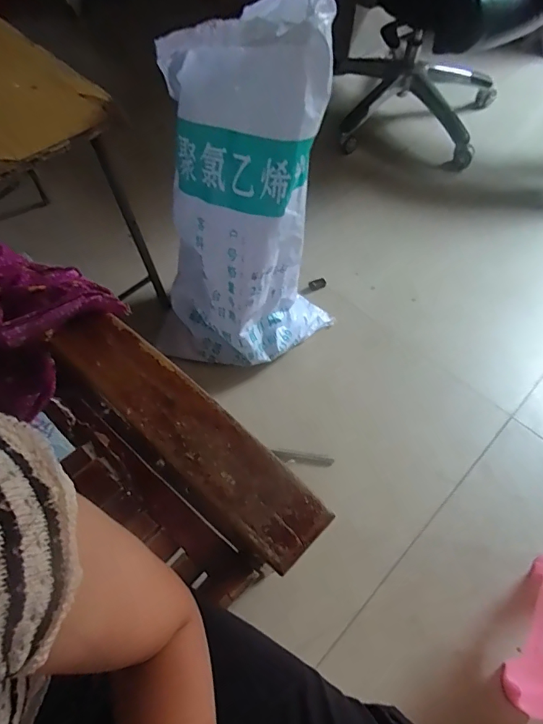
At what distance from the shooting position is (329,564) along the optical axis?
843mm

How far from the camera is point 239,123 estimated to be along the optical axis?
750 millimetres

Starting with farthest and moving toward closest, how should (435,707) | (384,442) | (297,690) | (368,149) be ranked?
(368,149) → (384,442) → (435,707) → (297,690)

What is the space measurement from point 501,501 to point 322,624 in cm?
46.8

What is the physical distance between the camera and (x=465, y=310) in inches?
48.21

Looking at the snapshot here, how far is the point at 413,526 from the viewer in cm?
88.7

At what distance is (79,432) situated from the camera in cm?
71.9

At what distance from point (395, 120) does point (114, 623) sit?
1831mm

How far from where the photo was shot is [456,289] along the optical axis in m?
1.276

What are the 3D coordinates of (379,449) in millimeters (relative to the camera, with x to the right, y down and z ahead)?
(246, 202, 983)

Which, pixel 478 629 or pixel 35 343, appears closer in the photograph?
pixel 35 343

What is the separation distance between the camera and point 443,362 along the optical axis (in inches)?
43.21

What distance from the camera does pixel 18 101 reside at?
2.700 ft

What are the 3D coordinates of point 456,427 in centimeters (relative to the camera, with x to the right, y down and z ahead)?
(42.9, 15.6, 100.7)

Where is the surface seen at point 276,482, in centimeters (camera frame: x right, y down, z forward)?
(0.6, 11.7, 41.2)

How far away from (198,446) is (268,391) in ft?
2.056

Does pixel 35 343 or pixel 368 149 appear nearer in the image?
pixel 35 343

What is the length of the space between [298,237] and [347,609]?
739 millimetres

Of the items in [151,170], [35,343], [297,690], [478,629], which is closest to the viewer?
[297,690]

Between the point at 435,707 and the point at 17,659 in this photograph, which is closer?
the point at 17,659

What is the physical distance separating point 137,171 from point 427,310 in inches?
46.56

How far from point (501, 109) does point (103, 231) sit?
149.8 cm

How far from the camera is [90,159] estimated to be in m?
1.316
